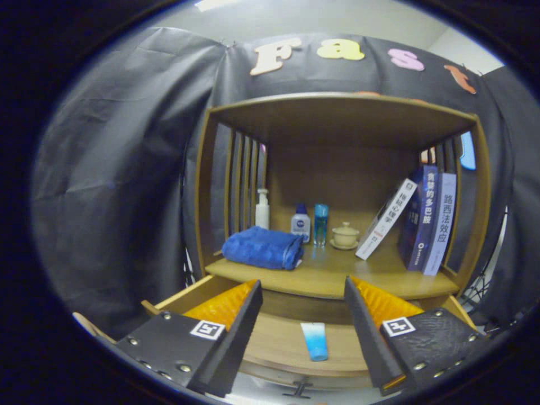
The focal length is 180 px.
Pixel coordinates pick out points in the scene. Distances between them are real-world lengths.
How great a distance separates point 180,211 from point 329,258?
65.3cm

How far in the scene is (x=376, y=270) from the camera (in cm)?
33.0

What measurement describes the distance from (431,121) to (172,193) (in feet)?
3.020

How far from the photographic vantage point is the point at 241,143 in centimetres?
49.4

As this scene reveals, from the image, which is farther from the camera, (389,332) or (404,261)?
(404,261)

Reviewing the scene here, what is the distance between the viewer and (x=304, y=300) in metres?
0.369

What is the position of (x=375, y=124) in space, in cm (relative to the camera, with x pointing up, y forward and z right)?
(21.1, 33.6, 22.9)

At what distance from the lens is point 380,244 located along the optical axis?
49.6 centimetres

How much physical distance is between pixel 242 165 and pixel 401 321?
504mm

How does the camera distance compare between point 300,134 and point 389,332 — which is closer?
point 389,332

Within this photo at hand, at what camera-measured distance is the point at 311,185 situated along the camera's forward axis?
24.11 inches

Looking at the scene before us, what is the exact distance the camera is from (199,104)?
76.6cm

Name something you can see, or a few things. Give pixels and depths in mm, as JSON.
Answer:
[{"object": "slim blue bottle", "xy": [321, 224], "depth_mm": 515}, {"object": "drawer", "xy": [277, 343], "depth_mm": 236}, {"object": "white pump bottle", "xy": [262, 209], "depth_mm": 570}, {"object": "small blue tube", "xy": [315, 341], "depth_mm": 232}, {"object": "countertop", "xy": [328, 272], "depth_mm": 344}, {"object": "folded blue towel", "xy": [262, 247], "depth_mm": 377}]

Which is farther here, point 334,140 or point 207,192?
point 334,140

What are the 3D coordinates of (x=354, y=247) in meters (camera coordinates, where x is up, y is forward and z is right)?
(-0.147, 0.470, 0.237)

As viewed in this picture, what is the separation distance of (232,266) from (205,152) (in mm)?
280

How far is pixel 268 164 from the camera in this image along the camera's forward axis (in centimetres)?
66.4

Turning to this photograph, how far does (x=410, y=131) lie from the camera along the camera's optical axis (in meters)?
0.315
